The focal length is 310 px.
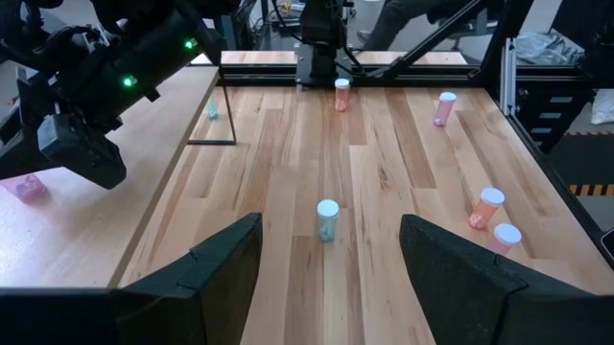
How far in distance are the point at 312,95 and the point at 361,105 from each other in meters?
0.11

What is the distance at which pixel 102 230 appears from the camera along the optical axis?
10.04 inches

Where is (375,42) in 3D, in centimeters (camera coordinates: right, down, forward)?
(13.6, -27.3, 63.7)

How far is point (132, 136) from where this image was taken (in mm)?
340

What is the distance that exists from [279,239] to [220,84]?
433 millimetres

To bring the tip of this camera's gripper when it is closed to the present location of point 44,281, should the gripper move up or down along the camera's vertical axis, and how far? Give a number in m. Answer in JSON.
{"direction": "down", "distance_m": 0.058}

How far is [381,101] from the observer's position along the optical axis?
2.115 ft

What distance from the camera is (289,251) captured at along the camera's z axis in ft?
1.33

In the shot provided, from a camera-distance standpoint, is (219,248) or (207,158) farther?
(207,158)

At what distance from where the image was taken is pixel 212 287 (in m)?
0.06

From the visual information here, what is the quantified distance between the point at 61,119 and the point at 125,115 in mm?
155

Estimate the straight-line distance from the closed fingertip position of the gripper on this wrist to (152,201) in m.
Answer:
0.23

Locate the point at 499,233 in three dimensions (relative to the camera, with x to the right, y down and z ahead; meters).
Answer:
(0.216, 0.066, 0.350)

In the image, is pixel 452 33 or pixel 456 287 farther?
pixel 452 33

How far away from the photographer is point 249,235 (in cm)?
8.6

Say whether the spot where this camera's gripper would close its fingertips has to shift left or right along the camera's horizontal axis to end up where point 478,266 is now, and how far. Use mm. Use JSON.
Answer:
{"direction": "right", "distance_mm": 27}

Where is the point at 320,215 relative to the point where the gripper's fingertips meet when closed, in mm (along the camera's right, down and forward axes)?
(4, 29, 263)

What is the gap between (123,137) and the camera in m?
0.34

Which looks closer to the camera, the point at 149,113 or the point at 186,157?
the point at 149,113

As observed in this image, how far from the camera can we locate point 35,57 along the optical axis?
0.22 metres

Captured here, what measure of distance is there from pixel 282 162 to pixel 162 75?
0.28m

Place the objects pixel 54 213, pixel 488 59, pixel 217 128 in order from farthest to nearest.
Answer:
pixel 488 59 → pixel 217 128 → pixel 54 213

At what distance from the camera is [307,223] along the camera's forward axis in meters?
0.43

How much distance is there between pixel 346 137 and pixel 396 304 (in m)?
0.30

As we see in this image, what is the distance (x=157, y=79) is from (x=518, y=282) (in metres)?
0.28

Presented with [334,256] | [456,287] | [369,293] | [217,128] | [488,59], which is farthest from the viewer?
[488,59]

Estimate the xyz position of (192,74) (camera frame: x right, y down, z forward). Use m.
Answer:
(-0.166, -0.143, 0.439)
